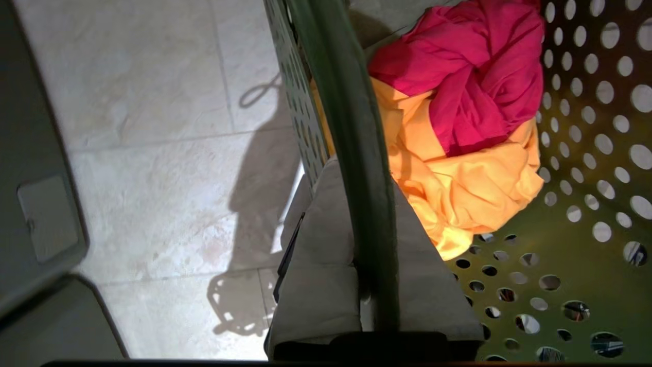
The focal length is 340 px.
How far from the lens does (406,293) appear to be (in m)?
0.078

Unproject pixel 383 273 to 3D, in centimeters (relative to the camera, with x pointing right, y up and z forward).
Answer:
(1.3, -2.0, 7.6)

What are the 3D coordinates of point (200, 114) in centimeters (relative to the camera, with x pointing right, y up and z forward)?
(-19.4, 10.7, 51.0)

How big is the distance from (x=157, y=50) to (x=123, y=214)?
0.261 meters

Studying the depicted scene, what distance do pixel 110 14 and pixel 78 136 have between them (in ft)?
0.630

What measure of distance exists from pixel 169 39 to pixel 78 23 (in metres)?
0.141

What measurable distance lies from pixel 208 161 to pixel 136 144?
0.112 m

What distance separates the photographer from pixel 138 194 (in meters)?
0.527

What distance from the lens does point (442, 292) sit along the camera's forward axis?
7.8 cm

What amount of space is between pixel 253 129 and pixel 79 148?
0.897 ft

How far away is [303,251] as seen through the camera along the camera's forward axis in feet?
0.292

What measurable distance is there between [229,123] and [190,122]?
0.058 meters

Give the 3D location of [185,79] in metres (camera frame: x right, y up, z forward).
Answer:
(-0.214, 0.158, 0.504)

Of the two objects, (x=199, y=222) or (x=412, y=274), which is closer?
(x=412, y=274)

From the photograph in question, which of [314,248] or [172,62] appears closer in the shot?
[314,248]

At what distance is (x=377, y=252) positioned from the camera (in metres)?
0.075

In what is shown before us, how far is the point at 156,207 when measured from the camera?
0.530 m

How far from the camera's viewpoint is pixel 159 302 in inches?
22.04

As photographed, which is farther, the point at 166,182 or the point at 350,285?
the point at 166,182

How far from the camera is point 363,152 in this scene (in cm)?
6.6

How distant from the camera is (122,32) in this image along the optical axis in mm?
502
